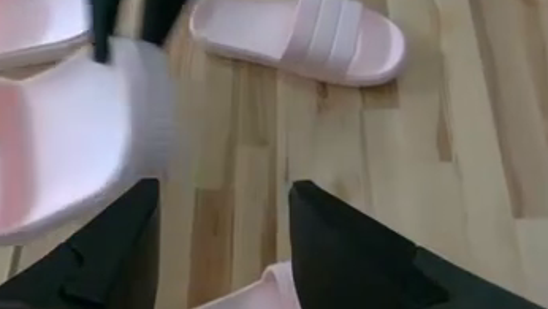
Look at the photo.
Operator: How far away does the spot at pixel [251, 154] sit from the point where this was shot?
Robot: 0.573m
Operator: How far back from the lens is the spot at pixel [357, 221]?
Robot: 0.088m
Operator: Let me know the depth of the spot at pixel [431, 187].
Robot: 0.548m
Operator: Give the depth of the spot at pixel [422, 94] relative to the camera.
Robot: 0.589m
